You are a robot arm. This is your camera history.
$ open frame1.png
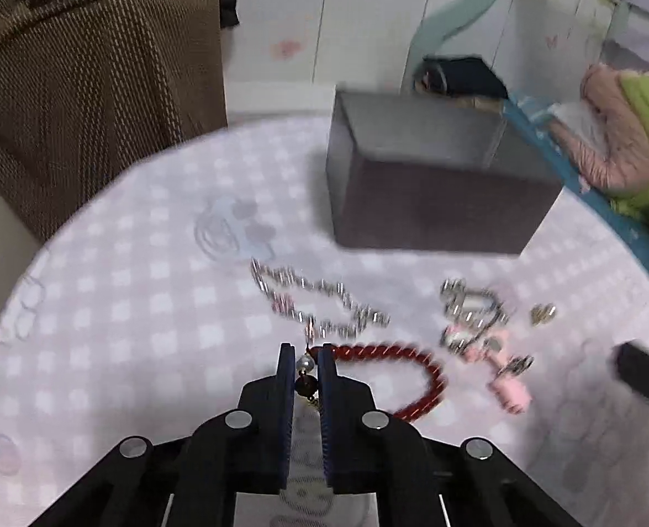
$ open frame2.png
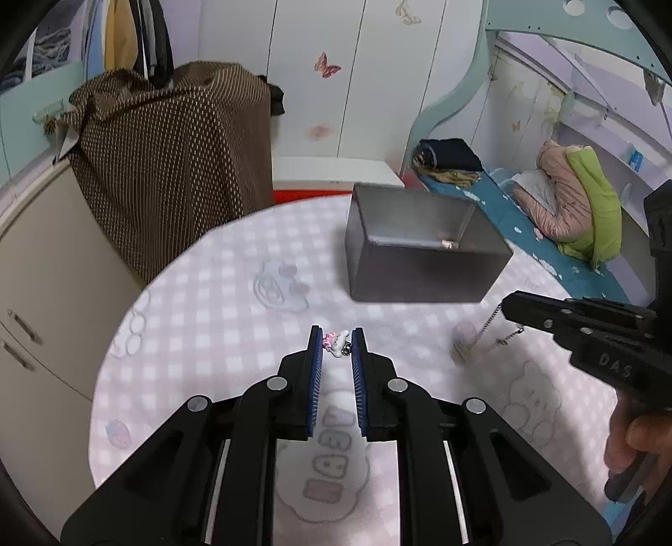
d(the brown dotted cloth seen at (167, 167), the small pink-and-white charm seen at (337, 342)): 57.8 cm.
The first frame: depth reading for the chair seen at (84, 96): 40.9 cm.
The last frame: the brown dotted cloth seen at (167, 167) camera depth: 46.4 cm.
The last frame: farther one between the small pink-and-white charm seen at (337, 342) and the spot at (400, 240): The spot at (400, 240).
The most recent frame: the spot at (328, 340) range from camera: 13.0 cm.
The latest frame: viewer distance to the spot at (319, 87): 99.7 cm.
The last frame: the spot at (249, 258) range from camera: 24.6 cm.
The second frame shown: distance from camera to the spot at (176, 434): 5.1 cm.
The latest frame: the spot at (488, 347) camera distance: 20.1 cm.
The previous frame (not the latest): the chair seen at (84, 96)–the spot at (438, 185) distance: 56.7 cm.
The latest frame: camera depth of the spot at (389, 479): 12.2 cm.
